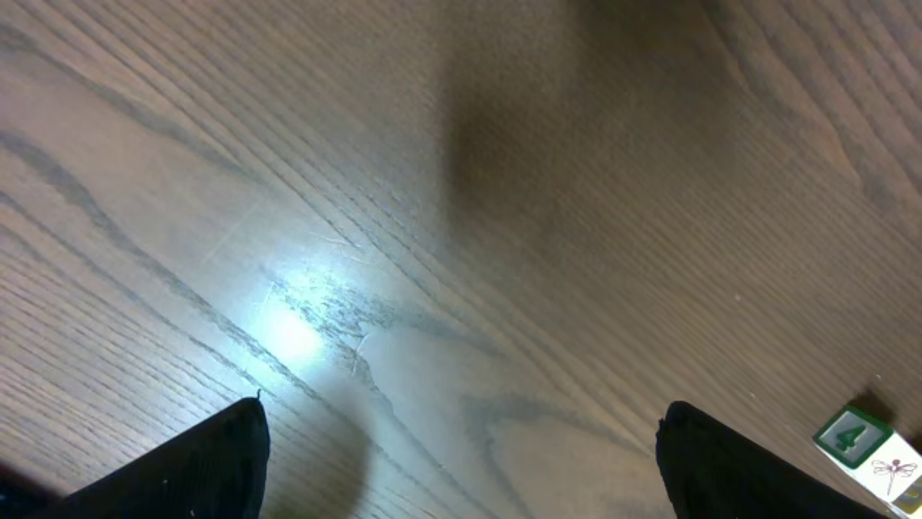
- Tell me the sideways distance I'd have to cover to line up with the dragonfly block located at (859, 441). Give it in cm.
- right 21.1 cm
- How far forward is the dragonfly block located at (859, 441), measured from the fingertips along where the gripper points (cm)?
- 10.9 cm
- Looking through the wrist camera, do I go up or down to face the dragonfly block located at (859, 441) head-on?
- down
